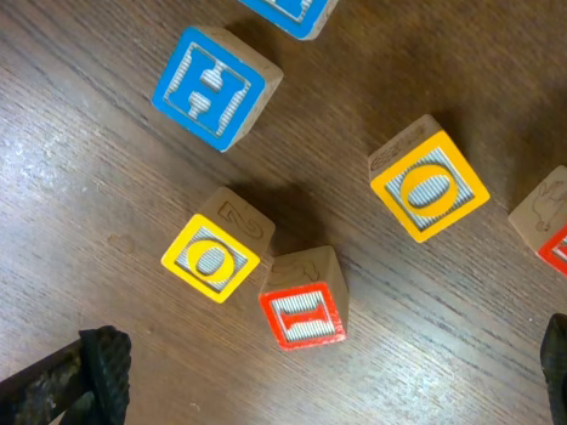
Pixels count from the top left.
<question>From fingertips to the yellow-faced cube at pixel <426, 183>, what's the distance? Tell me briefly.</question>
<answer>6.6 cm, roughly.</answer>
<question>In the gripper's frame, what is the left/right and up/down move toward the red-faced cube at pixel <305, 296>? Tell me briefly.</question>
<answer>The gripper should go 0.7 cm left and 2.8 cm down.</answer>
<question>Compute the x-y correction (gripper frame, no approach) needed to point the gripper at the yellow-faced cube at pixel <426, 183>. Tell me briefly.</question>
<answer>Shift 3.5 cm right and 2.1 cm up.</answer>
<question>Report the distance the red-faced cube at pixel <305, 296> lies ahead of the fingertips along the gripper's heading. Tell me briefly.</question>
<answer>5.4 cm from the fingertips.</answer>
